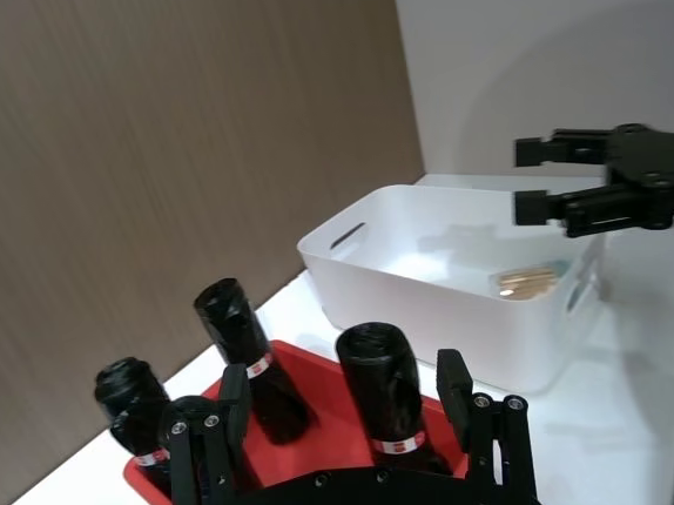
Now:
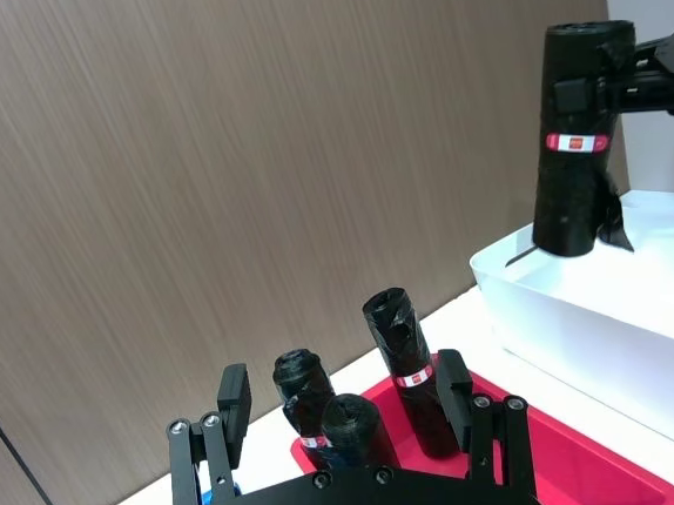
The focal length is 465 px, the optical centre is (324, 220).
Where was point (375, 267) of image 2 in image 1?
[203, 261]
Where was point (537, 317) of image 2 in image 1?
[364, 291]
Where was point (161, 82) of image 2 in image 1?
out of view
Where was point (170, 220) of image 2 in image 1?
out of view
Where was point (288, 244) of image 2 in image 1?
[101, 244]
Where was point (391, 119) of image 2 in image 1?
[210, 104]
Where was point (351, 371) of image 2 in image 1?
[188, 373]
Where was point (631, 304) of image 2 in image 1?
[436, 270]
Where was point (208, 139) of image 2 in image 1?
out of view
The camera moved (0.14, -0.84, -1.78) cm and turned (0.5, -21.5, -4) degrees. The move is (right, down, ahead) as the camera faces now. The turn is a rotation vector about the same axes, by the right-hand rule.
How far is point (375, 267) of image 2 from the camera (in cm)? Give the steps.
Same point in image 1: (203, 261)
Lens distortion: small
Corrected for the turn = (203, 261) rotated by (-0.5, 21.5, 4) degrees = (378, 262)
Parallax in y = 262 − 267 = -5 px, too small to triangulate
Estimated depth ≈ 62.8 cm
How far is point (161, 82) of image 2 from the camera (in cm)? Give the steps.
Same point in image 1: out of view, so can't triangulate
Estimated depth ≈ 48.1 cm
